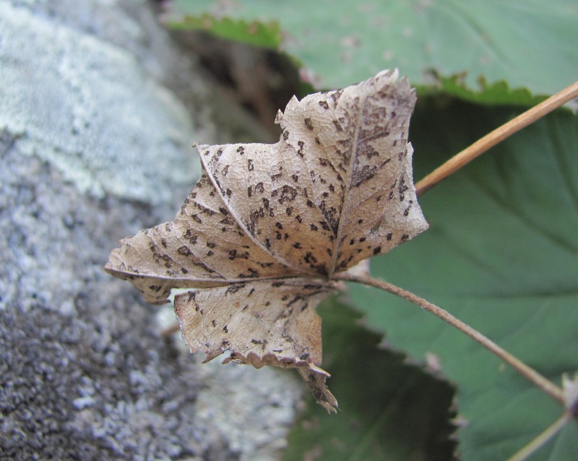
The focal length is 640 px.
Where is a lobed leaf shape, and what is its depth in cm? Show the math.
Position in the image: (283, 227)
Edge pixels: (181, 329), (413, 91)
Apparent size = √((413 - 181)² + (329 - 91)²) = 332 px
Real size ≈ 4.5 cm
Distance from the camera = focal length × real size / apparent size = 640 × 4.5 / 332 = 8.7 cm
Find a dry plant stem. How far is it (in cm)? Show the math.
Position in the image: (463, 328)
Edge pixels: (335, 275), (562, 393)
Apparent size = √((562 - 335)² + (393 - 275)²) = 256 px
Real size ≈ 3.6 cm
Distance from the camera = focal length × real size / apparent size = 640 × 3.6 / 256 = 9.0 cm
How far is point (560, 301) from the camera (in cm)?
11.8
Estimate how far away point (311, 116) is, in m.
0.083
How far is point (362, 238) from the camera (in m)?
0.089
